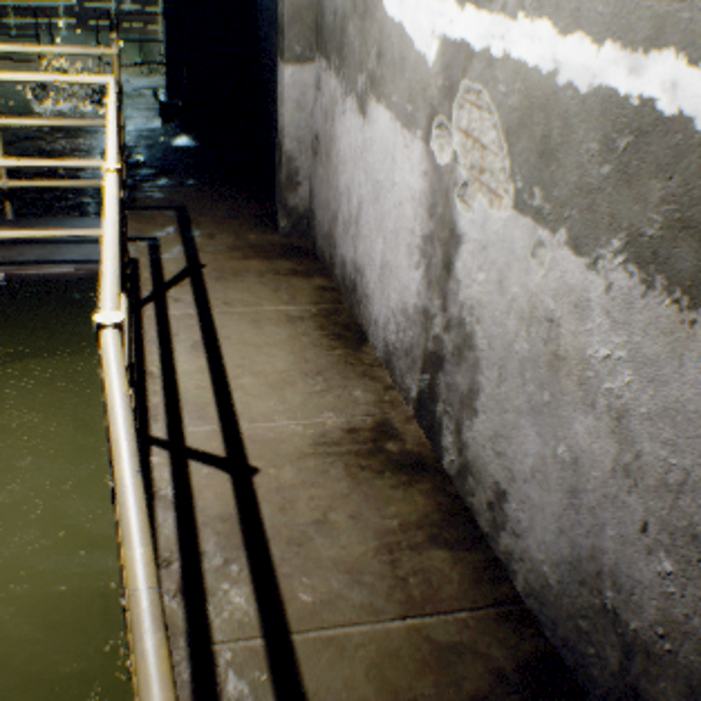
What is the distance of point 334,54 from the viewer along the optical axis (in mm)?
4656

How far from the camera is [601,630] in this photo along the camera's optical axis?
2269mm

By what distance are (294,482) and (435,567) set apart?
722 millimetres

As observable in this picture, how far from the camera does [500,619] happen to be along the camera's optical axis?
259cm

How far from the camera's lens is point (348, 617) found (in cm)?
252

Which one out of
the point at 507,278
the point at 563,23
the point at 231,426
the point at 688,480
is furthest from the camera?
the point at 231,426

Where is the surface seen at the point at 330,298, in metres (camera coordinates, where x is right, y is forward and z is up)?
(-0.15, 4.80, 0.33)

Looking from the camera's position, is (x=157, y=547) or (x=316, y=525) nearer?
(x=157, y=547)

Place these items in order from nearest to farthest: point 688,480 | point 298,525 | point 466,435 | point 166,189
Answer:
point 688,480 → point 298,525 → point 466,435 → point 166,189

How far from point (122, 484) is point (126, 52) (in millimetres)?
22995

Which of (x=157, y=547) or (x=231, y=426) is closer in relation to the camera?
(x=157, y=547)

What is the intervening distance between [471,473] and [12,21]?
21.6 m

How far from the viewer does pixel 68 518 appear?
13.5ft

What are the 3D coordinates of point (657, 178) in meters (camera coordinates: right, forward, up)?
(0.76, 1.89, 0.43)

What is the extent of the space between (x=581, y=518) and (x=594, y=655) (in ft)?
1.44

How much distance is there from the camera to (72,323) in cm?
617

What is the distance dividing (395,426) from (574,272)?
1520 millimetres

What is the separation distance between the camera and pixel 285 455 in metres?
3.28

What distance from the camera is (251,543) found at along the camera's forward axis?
277 centimetres

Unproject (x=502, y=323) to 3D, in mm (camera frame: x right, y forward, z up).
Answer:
(556, 2739, 92)

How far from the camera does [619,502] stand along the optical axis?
2.15 meters

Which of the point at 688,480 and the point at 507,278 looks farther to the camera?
the point at 507,278

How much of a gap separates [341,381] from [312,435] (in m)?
0.53
